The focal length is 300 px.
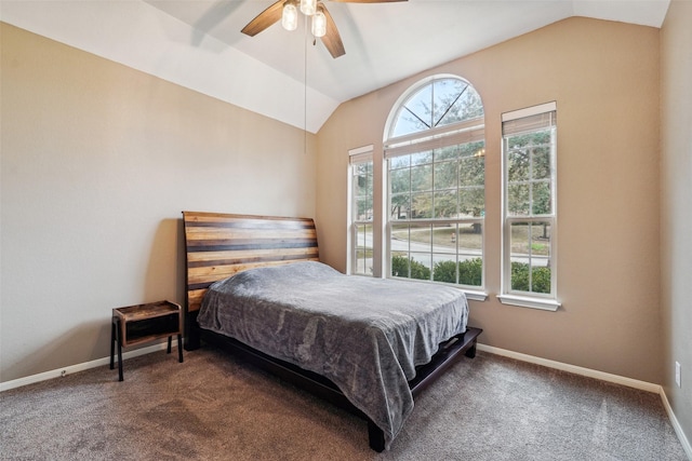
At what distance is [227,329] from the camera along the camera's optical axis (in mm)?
2734

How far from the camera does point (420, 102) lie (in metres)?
3.63

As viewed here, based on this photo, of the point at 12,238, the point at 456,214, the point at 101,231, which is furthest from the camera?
the point at 456,214

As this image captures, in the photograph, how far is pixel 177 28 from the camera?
2.74m

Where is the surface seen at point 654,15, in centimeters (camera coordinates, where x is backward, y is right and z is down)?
(-213, 221, -154)

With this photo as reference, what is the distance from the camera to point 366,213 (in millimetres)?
4152

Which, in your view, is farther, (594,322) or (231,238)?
(231,238)

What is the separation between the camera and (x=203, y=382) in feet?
7.83

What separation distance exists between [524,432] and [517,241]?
1.67m

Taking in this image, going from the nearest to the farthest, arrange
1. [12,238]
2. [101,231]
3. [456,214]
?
[12,238] → [101,231] → [456,214]

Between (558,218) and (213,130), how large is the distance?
3.66 m

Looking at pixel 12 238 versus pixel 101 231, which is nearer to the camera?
pixel 12 238

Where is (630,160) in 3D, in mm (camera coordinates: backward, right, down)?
(-2303, 2205, -544)

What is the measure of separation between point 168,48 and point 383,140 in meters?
2.46

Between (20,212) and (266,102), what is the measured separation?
2614 mm

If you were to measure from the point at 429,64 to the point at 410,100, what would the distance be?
49 cm

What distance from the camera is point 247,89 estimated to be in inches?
140

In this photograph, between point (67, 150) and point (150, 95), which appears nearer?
point (67, 150)

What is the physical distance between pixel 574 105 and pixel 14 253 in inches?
184

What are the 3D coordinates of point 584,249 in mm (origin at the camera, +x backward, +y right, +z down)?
(-2490, 1996, 163)

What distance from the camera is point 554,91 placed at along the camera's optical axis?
264 cm

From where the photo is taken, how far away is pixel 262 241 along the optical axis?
3697mm

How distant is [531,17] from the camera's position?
8.47 feet
